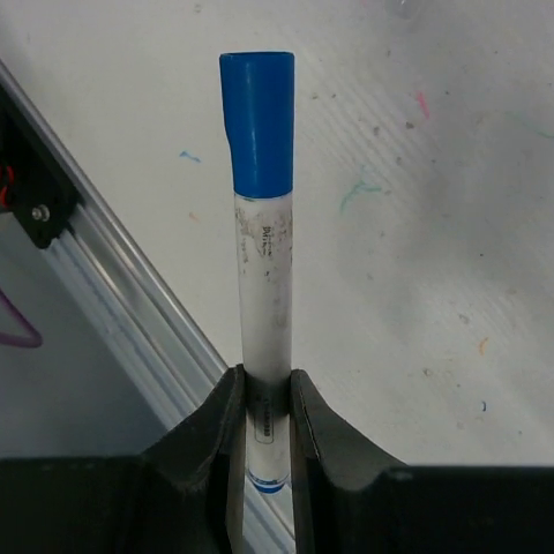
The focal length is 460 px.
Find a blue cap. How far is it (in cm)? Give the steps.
Pixel: (256, 77)
Edge pixels: (256, 52), (256, 197)
Span in the image = 197 - 52 = 145 px
Real span ≈ 3.1 cm
Depth = focal length * real span / span in the image = 460 * 3.1 / 145 = 9.8 cm
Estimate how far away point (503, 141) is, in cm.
18.8
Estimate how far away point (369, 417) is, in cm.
26.2
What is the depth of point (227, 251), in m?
0.28
